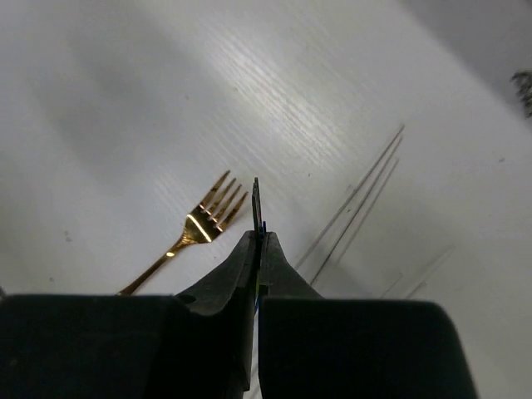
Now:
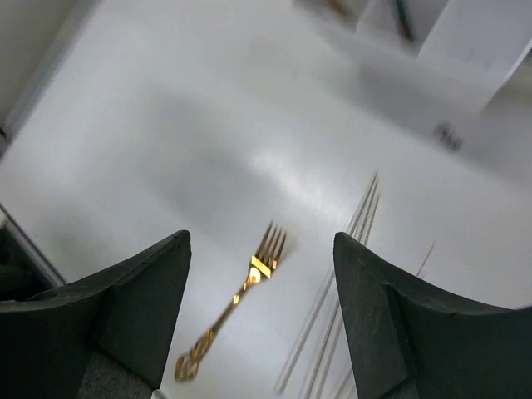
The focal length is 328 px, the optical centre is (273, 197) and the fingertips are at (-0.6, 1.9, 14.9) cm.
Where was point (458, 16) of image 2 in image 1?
out of view
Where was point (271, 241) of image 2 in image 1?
[221, 199]
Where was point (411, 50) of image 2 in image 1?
out of view
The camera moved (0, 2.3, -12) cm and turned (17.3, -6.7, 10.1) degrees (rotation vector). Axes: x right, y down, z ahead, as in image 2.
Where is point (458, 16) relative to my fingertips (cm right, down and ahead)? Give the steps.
In image 1: out of view, so can't triangulate
Depth ≈ 19.5 cm
Right of the camera ≈ 11.2 cm
Down from the camera ≈ -10.9 cm
From the fingertips = (right, down, depth) - fingertips = (11.2, -10.9, 19.5) - (-0.6, 1.9, 14.9) = (11.8, -12.8, 4.6) cm
Between the fingers? no
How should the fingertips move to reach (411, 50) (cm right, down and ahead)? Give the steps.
In image 1: out of view, so can't triangulate
Depth ≈ 19.9 cm
Right of the camera ≈ 8.5 cm
Down from the camera ≈ -9.0 cm
From the fingertips = (right, down, depth) - fingertips = (8.5, -9.0, 19.9) - (-0.6, 1.9, 14.9) = (9.1, -10.9, 5.0) cm
Between the fingers? no
